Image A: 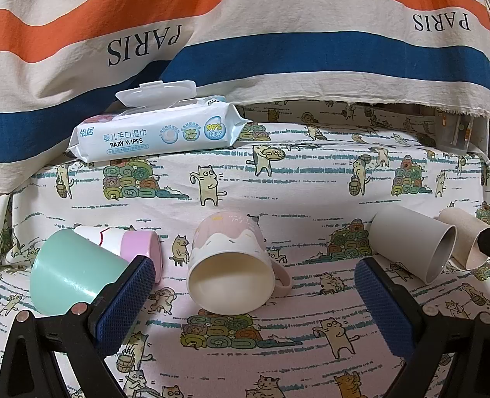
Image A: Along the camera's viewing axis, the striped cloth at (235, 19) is 0.25 metres out.
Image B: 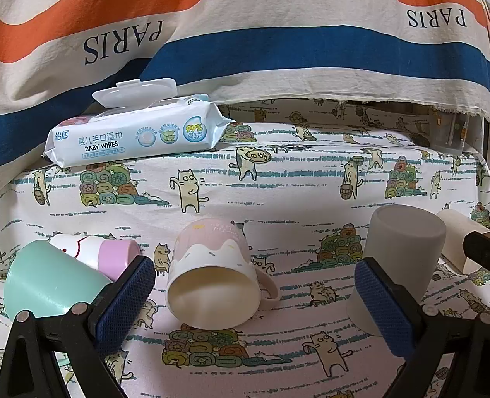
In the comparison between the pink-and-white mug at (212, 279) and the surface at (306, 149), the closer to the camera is the pink-and-white mug at (212, 279).
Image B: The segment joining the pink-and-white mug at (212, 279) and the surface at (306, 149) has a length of 0.18 metres.
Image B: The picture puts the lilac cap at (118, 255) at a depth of 0.22 metres.
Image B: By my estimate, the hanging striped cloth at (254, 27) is 0.25 metres from the camera.
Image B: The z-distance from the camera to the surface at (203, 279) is 0.19 metres.
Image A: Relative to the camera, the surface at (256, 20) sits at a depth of 0.26 metres.
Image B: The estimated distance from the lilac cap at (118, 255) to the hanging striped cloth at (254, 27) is 0.32 metres.
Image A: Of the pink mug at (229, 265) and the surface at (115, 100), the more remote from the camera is the surface at (115, 100).
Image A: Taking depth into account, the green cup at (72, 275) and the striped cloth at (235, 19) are 0.34 metres apart.
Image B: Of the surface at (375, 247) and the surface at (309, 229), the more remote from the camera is the surface at (309, 229).
